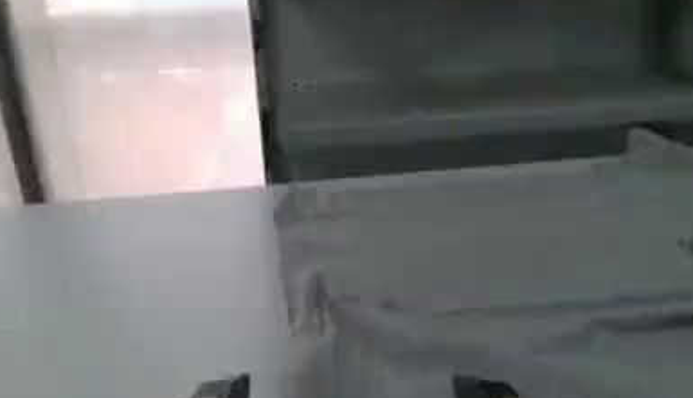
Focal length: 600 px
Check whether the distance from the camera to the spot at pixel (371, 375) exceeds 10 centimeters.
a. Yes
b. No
a. Yes
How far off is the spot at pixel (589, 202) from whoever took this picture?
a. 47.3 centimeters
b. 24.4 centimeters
a. 47.3 centimeters
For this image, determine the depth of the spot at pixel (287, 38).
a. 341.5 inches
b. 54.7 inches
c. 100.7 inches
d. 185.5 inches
b. 54.7 inches
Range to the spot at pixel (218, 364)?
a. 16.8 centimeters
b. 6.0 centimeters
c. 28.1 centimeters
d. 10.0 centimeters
c. 28.1 centimeters
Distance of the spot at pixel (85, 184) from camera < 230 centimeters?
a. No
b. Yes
b. Yes
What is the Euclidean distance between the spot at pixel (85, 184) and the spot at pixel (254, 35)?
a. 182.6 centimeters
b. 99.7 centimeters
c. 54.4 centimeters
b. 99.7 centimeters
